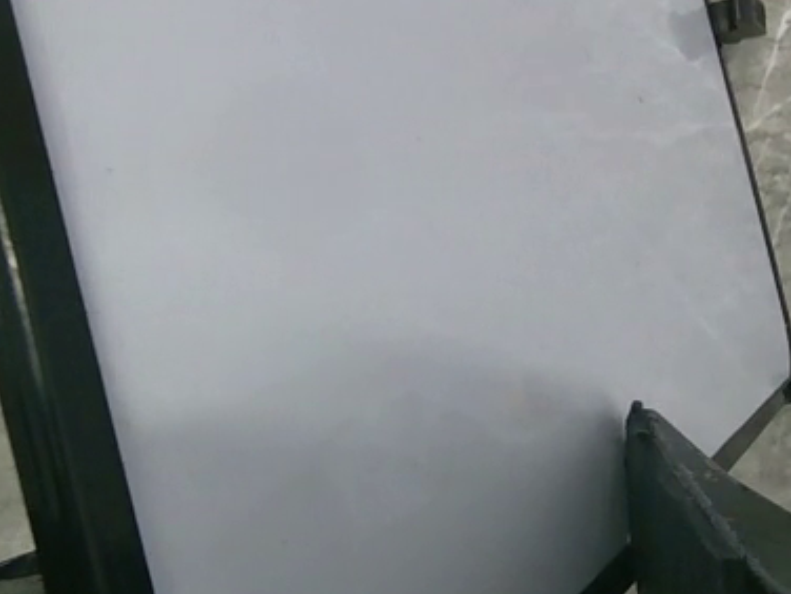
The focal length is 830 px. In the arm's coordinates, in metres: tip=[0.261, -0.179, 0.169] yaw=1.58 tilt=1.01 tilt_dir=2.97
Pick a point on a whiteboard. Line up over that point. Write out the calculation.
Whiteboard: pixel (383, 102)
Spot straight below the gripper: (486, 425)
Gap right in the picture ≈ -0.023 m
Gap up in the picture ≈ 0.049 m
Picture right, in the arm's axes = (cos(yaw), sin(yaw)) = (cos(1.58), sin(1.58)) = (-0.009, 1.000)
Picture up, in the arm's axes = (-sin(yaw), cos(yaw)) = (-1.000, -0.009)
Move = gap right × picture right + gap up × picture up = -0.023 × (-0.009, 1.000) + 0.049 × (-1.000, -0.009) = (-0.049, -0.023) m
Goal = tip + move = (0.261, -0.179) + (-0.049, -0.023) = (0.212, -0.202) m
Length of the move = √((-0.049)² + (-0.023)²) = 0.054 m
Lined up before moving (within 0.02 m)? 0.054 ≥ 0.02, so no
